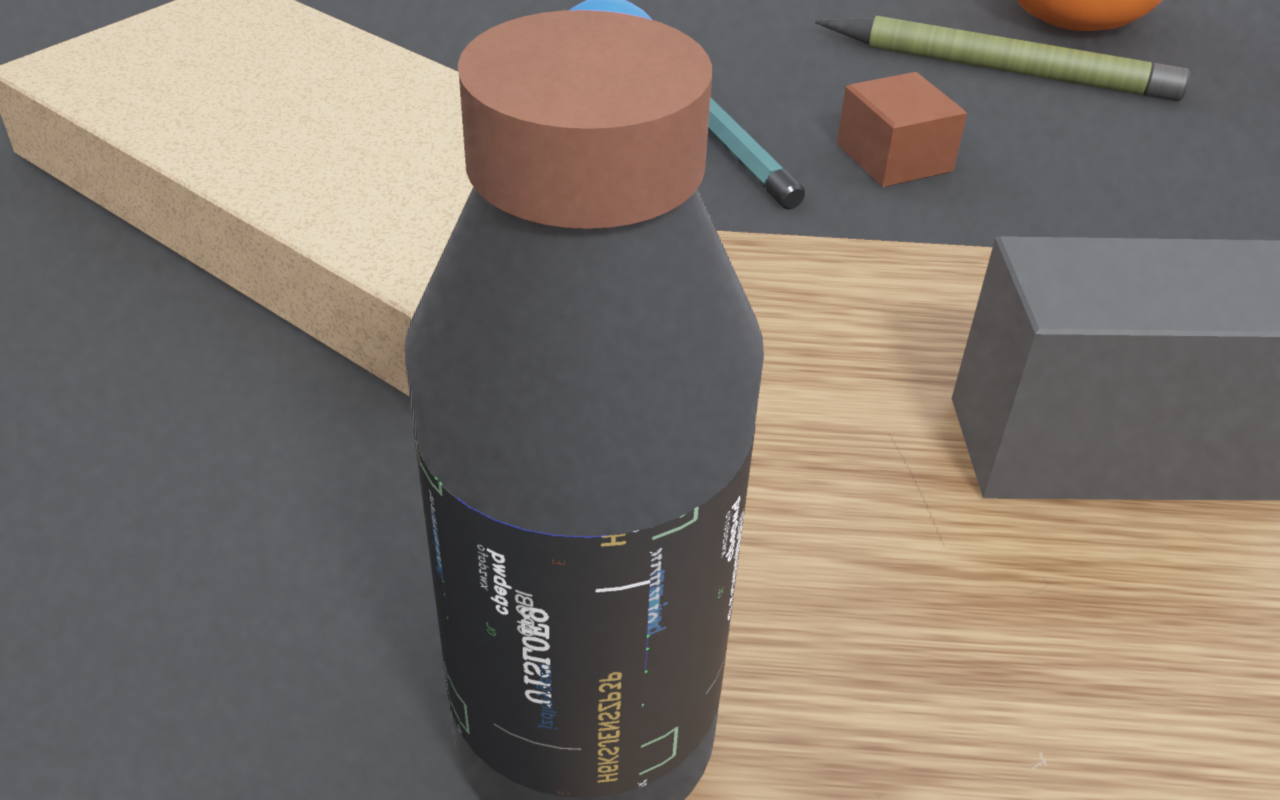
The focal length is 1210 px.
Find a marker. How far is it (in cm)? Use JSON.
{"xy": [1017, 56], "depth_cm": 43.9}
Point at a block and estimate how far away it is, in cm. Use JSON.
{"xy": [900, 128], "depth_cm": 37.1}
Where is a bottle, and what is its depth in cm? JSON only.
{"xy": [584, 415], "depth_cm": 15.1}
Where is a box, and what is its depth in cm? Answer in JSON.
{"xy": [261, 156], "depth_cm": 33.0}
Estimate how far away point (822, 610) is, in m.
0.256
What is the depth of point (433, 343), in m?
0.159
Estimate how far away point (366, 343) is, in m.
0.301
